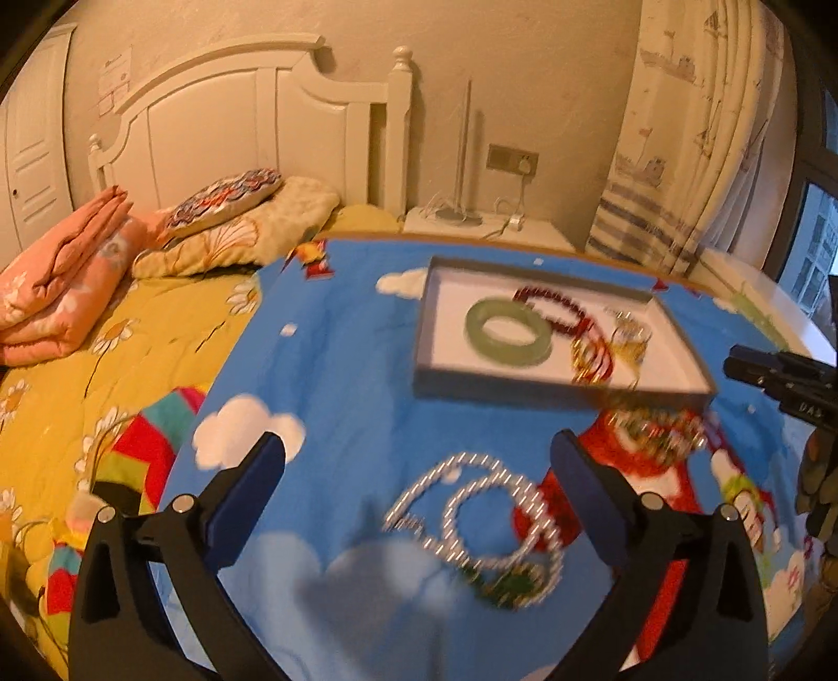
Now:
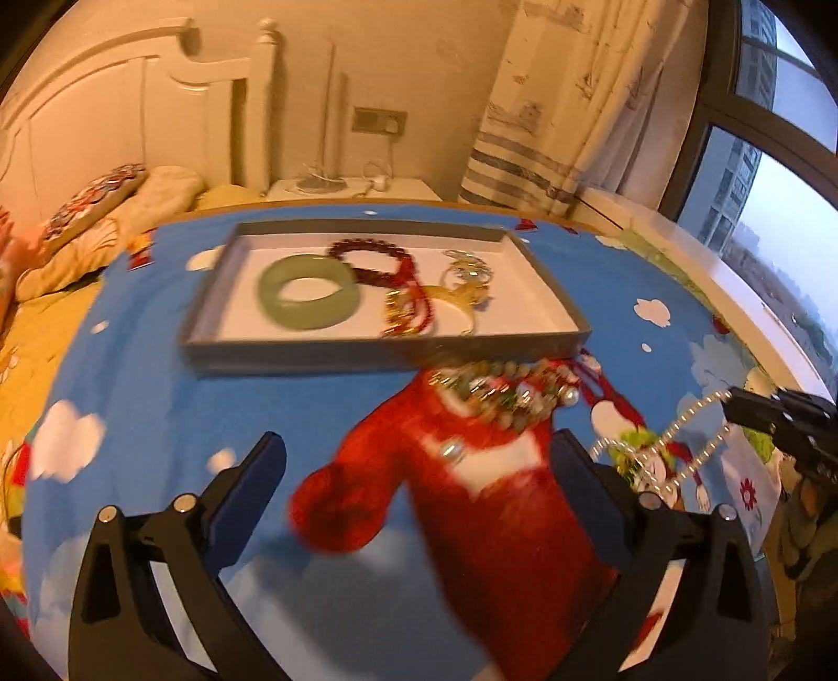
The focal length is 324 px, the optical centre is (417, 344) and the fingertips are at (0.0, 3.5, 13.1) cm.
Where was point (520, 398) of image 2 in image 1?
[672, 441]
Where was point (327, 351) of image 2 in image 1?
[529, 388]
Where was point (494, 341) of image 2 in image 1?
[651, 393]
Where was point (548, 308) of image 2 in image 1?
[685, 369]
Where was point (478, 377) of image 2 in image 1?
[643, 421]
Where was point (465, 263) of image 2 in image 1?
[629, 324]
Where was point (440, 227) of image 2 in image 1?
[599, 285]
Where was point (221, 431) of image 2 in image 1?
[444, 450]
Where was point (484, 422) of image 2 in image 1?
[647, 457]
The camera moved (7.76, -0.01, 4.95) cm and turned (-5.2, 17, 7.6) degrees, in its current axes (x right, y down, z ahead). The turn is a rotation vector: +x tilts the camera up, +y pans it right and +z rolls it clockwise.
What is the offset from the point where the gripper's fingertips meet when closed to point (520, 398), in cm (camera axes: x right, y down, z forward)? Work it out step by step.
In image 1: (672, 441)
Lens distortion: too large to triangulate
Depth by eye ≈ 19.5 cm
Right of the camera ≈ 6.5 cm
Down from the camera ≈ 3.4 cm
Offset = (right, down, depth) − fingertips = (6.5, 3.4, 19.5) − (0.0, 3.5, 13.1) = (6.5, -0.1, 6.4) cm
Between the fingers? no
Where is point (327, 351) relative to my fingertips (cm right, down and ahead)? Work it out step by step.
In image 1: (529, 388)
Lens distortion: too large to triangulate
Depth by eye ≈ 18.3 cm
Right of the camera = (x − centre x) × depth / focal length = (327 − 417) × 18.3 / 324 = -5.1 cm
Down from the camera = (y − centre y) × depth / focal length = (351 − 344) × 18.3 / 324 = 0.4 cm
Offset = (right, down, depth) − fingertips = (-5.1, 0.4, 18.3) − (0.0, 3.5, 13.1) = (-5.1, -3.1, 5.2) cm
Between the fingers? no
